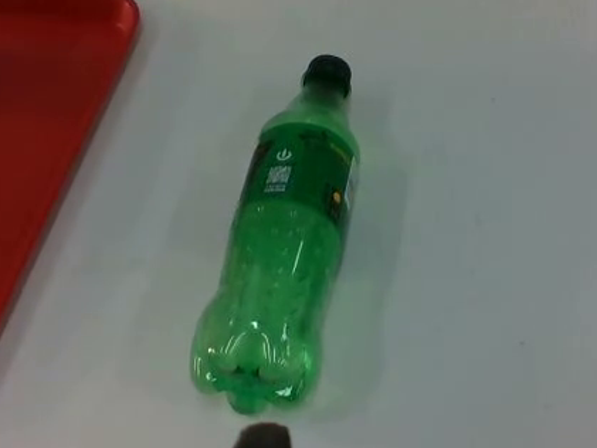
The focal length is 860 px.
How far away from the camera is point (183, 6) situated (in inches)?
26.52

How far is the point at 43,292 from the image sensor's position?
493 mm

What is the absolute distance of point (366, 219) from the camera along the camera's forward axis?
52.0 cm

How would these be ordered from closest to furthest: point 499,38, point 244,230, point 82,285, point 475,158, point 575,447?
point 575,447 → point 244,230 → point 82,285 → point 475,158 → point 499,38

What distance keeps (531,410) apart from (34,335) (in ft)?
0.870

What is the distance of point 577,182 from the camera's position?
0.533 m

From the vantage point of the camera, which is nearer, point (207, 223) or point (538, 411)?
point (538, 411)

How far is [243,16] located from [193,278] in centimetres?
25.3

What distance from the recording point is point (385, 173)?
21.47 inches

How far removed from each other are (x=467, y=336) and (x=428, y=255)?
59mm

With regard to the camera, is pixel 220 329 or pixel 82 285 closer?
pixel 220 329

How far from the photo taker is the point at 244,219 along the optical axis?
45.4 centimetres

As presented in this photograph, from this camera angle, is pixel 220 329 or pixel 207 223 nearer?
pixel 220 329

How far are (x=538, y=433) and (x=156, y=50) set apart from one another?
0.385 meters

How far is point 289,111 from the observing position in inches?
19.82

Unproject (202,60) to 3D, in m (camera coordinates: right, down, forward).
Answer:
(-0.069, -0.118, 0.629)

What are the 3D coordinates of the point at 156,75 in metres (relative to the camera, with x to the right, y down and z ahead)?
(-0.100, -0.105, 0.618)

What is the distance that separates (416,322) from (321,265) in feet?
0.215

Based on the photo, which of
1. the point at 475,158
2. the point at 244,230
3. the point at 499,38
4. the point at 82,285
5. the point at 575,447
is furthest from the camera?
the point at 499,38

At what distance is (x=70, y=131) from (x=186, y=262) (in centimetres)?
14.2

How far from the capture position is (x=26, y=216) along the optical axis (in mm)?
529

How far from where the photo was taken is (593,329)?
18.09 inches

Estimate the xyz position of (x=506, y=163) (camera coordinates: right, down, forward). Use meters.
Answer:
(0.133, -0.038, 0.547)
